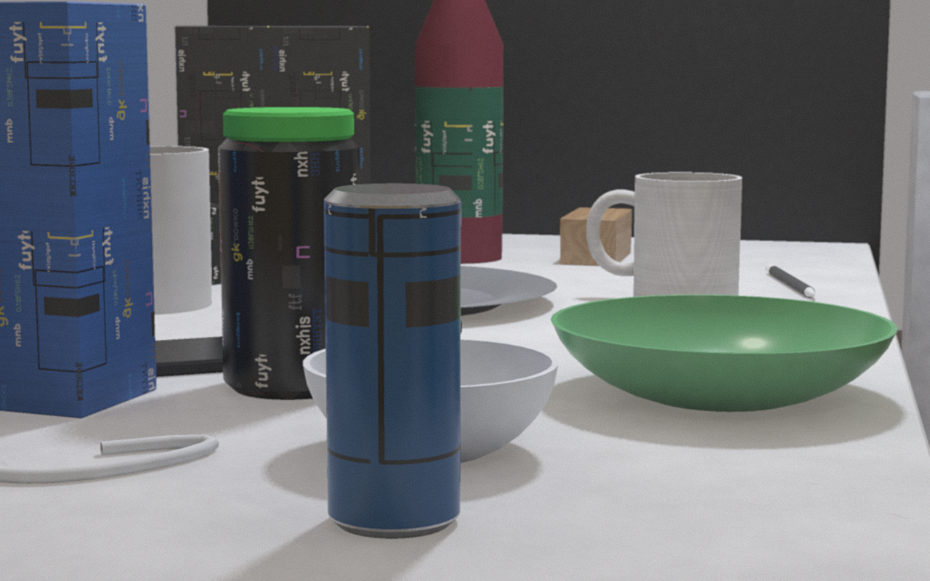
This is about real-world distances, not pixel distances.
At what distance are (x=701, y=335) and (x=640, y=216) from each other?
23.5 cm

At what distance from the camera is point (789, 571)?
0.60 metres

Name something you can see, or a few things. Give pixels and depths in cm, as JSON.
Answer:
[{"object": "mug", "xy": [677, 234], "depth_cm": 115.8}, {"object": "pen", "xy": [790, 280], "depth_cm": 126.1}]

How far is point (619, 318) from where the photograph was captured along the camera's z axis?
95.1cm

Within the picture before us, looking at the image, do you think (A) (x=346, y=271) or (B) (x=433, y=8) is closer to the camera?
(A) (x=346, y=271)

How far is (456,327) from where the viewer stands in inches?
24.96

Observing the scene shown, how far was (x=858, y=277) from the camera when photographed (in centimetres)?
132.7

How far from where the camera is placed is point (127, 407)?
2.807 ft

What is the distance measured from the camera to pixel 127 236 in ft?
2.83

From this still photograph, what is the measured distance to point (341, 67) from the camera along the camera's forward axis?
4.468ft

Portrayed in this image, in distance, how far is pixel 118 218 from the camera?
852 mm

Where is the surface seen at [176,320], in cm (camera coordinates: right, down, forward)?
(-19.8, 2.1, 111.8)

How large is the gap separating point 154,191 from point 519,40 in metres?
0.55

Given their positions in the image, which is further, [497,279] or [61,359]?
[497,279]

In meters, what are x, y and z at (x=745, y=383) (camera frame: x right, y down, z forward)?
(0.138, 0.046, 0.803)

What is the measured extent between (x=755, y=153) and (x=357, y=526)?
0.99 meters

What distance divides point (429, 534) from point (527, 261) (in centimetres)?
78.7

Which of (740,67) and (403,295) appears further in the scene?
(740,67)
